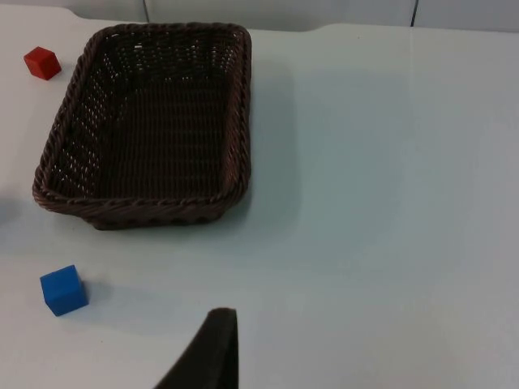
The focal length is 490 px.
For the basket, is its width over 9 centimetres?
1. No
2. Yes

2

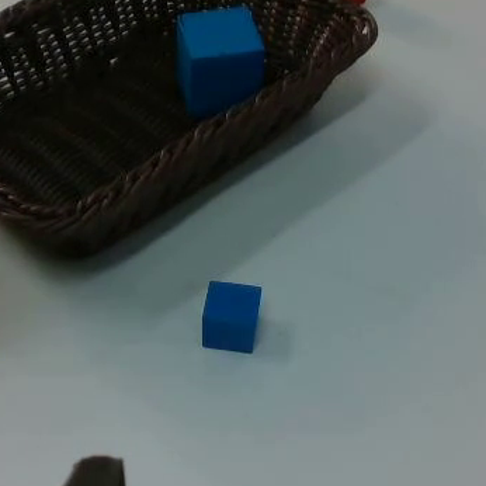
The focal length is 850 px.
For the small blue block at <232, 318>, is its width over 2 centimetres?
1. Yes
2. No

1

